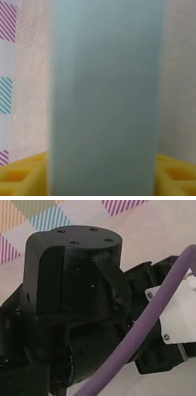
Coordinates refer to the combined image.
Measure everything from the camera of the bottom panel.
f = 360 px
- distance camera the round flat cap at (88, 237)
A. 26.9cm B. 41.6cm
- A.
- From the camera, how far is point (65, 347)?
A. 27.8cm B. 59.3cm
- A.
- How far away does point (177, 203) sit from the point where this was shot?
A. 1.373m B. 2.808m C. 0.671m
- C.
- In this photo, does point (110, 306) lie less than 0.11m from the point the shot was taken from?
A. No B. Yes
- A.
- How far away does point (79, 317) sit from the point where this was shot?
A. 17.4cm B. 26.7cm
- B.
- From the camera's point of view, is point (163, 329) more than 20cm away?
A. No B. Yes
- B.
